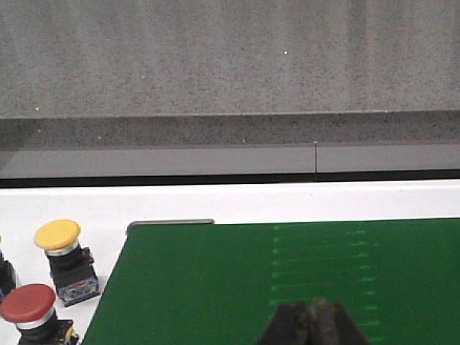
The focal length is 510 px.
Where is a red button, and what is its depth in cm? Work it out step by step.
Position in the image: (27, 303)
Edges: (1, 303), (53, 303)
Size in pixels = 53 − 1 = 52 px
Actual size ≈ 3.7 cm
Distance = focal length × actual size / size in pixels = 510 × 3.7 / 52 = 36.3 cm
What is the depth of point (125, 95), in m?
0.627
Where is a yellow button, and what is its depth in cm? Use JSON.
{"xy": [58, 235], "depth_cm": 45.3}
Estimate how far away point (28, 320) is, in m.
0.380
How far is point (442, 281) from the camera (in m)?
0.404
